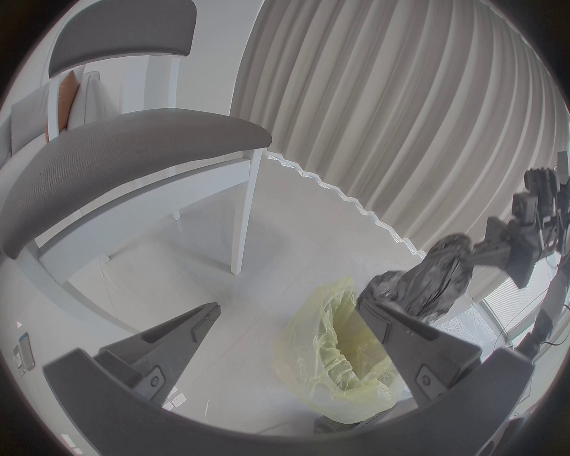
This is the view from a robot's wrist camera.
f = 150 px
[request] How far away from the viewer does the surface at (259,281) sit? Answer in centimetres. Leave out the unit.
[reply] 52.0
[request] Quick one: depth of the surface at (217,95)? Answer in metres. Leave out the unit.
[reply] 1.281
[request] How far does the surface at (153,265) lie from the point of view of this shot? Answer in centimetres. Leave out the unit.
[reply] 42.2
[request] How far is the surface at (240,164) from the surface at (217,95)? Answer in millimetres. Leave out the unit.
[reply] 1869
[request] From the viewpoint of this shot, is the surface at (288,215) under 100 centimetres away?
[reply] Yes.
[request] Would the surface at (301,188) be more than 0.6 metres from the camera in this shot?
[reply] Yes.
